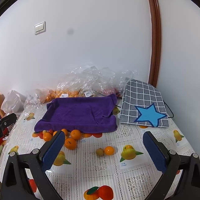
dist the surface at x=97, y=57 to the surface at x=124, y=106: 36.5 cm.
range to the lone orange at x=109, y=150: 26.9 cm.
depth separation the brownish fruit at x=100, y=152 to the surface at x=31, y=123: 12.7 cm.
Distance (the brownish fruit at x=100, y=152, the lone orange at x=109, y=150): 3.2 cm.
the surface at x=92, y=162 vs the surface at x=124, y=106 farther: The surface at x=124, y=106.
front-most of the surface at x=97, y=57, the surface at x=165, y=120: The surface at x=165, y=120.
